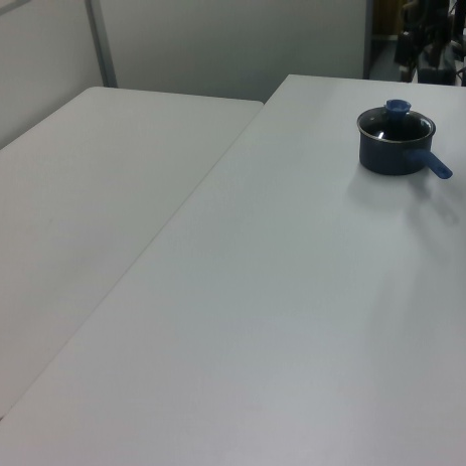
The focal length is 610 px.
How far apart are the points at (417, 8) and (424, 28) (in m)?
0.044
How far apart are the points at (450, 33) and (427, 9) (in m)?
0.127
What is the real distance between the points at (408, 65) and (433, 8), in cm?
11.4
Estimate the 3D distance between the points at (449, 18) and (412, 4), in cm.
10.6
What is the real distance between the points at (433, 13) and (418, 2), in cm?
3.5
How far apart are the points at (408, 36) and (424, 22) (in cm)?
4.0
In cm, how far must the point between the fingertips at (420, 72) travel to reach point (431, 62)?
4.5
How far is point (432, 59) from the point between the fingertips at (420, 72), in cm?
4.6
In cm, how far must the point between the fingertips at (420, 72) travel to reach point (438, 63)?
4.6
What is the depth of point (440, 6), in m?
1.139
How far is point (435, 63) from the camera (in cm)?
127.7
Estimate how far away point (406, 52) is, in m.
1.177
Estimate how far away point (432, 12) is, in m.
1.144
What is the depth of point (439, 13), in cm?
114.8
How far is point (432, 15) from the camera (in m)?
1.148
